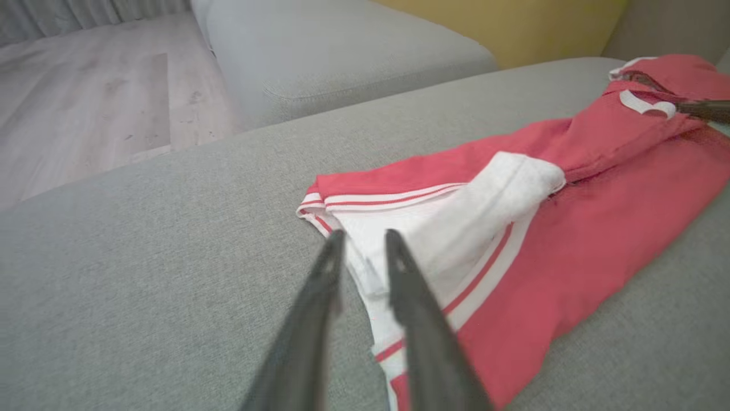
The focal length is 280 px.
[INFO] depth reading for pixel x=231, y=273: 18.4 centimeters.
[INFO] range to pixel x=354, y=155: 26.9 centimeters.
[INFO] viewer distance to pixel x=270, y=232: 20.6 centimeters.
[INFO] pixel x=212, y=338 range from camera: 15.6 centimeters.
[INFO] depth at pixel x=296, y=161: 26.6 centimeters.
